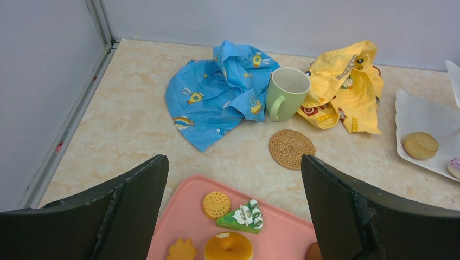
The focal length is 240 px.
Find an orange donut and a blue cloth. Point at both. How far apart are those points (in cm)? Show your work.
Orange donut: at (229, 246), depth ≈ 33.1 cm
Blue cloth: at (216, 91), depth ≈ 54.8 cm
Gap in the image plane ≈ 25.7 cm
Depth gap = 54.8 - 33.1 = 21.7 cm
Total distance = sqrt(gap in the image plane^2 + depth gap^2) = sqrt(25.7^2 + 21.7^2) = 33.6 cm
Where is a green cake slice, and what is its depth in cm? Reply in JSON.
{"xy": [243, 219], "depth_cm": 35.7}
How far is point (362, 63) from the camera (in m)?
0.64
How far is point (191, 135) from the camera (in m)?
0.48
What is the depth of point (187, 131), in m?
0.49
